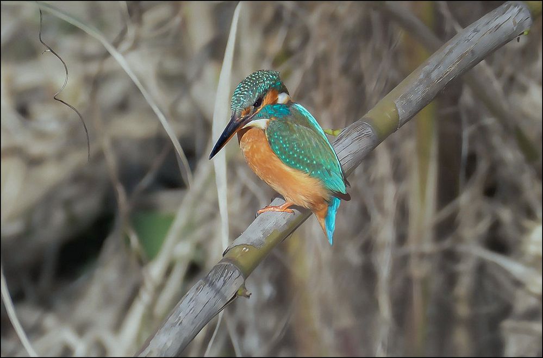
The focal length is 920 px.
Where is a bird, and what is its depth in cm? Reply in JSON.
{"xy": [286, 148], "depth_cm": 62.7}
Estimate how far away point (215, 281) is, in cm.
59.0
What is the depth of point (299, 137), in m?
0.626
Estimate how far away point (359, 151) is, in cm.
63.8
